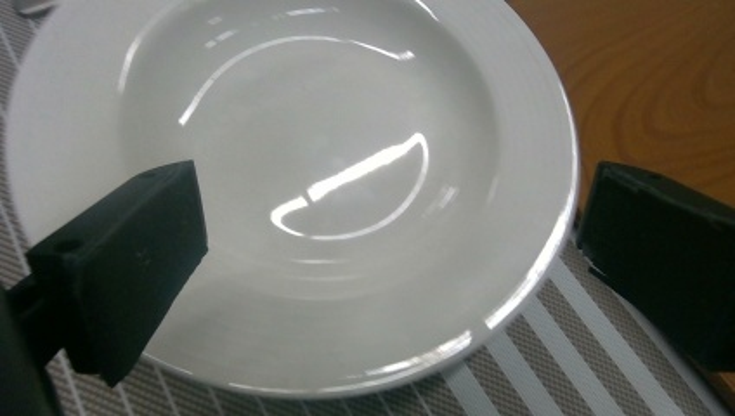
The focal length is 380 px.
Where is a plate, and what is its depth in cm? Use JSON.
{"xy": [295, 163], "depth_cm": 16.1}
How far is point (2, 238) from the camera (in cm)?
13.9
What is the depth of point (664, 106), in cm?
21.0
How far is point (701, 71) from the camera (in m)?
0.22
